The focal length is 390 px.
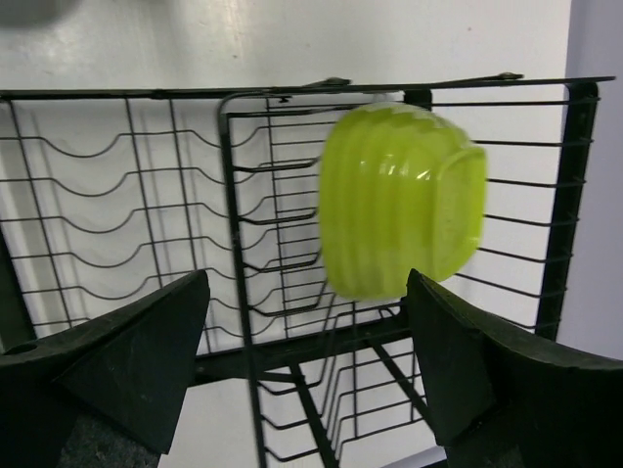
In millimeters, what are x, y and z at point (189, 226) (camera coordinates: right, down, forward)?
(-124, -7, 392)

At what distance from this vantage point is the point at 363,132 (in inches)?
6.96

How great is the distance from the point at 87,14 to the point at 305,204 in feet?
0.864

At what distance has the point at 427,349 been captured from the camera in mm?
117

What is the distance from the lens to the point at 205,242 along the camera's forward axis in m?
0.403

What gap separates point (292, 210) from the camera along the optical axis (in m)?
0.420

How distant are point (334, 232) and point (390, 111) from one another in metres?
0.065

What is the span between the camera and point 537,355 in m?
0.069

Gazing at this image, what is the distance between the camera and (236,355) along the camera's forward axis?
42.9 centimetres

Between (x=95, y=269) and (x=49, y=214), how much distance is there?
0.212ft

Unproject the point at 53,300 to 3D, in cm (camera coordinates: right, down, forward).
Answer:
(-25.0, 6.4, 37.5)

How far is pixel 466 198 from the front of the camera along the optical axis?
18.8cm

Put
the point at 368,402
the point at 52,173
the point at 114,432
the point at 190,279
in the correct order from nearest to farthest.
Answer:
1. the point at 114,432
2. the point at 190,279
3. the point at 52,173
4. the point at 368,402

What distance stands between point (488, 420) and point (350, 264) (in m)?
0.119

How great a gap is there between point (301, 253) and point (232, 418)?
0.239 metres

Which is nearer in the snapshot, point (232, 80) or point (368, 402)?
point (232, 80)

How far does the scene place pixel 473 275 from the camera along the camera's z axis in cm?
53.4

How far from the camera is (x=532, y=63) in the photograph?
1.529 ft

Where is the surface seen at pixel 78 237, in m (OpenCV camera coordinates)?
(-0.221, 0.003, 0.367)

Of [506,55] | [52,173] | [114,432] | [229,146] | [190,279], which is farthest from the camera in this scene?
[506,55]

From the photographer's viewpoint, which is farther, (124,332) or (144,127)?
(144,127)

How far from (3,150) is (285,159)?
0.246 m

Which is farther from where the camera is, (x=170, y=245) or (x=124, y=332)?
(x=170, y=245)
